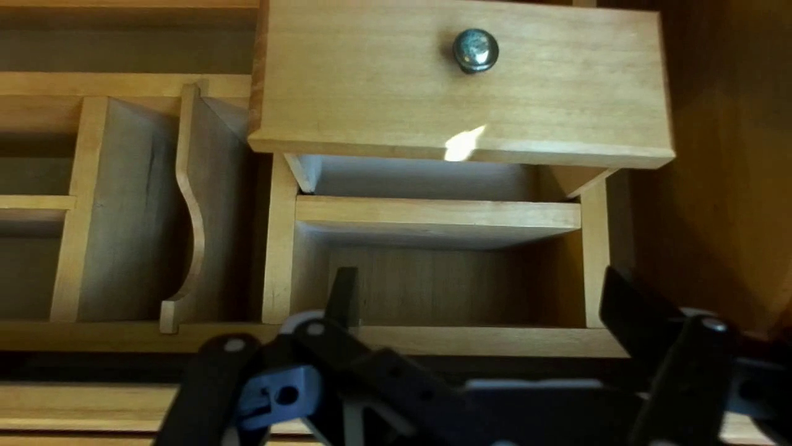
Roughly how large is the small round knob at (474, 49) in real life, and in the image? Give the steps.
Actual span ≈ 2.1 cm
Edge pixels: (454, 55), (498, 44)
Span in pixels = √((498 - 454)² + (55 - 44)²) = 45 px
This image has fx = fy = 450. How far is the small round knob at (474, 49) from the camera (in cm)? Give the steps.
Distance = focal length · actual span / span in pixels = 450 · 2.1 / 45 = 21.0 cm
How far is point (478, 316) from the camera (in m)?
0.448
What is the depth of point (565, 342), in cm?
28.5
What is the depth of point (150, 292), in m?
0.376
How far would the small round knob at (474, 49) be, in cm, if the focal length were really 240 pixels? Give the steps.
Distance = focal length · actual span / span in pixels = 240 · 2.1 / 45 = 11.2 cm
